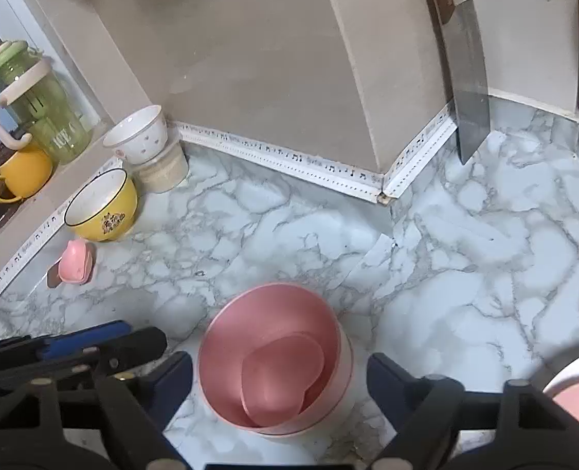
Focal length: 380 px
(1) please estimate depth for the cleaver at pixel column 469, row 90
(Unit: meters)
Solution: From the viewpoint of this photo, the cleaver at pixel column 469, row 90 is 0.393m away.
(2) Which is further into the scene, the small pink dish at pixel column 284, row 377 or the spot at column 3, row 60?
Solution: In this photo, of the small pink dish at pixel column 284, row 377 and the spot at column 3, row 60, the more distant one is the spot at column 3, row 60.
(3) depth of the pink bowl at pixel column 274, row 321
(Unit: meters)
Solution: Seen from the camera, the pink bowl at pixel column 274, row 321 lies at a depth of 0.296m.
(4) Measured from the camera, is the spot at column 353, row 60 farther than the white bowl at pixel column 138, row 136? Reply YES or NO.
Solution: NO
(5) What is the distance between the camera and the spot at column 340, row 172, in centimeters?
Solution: Looking through the camera, the spot at column 340, row 172 is about 40.2cm away.
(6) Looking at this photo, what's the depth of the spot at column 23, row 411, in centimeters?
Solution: The spot at column 23, row 411 sits 6.7cm from the camera.
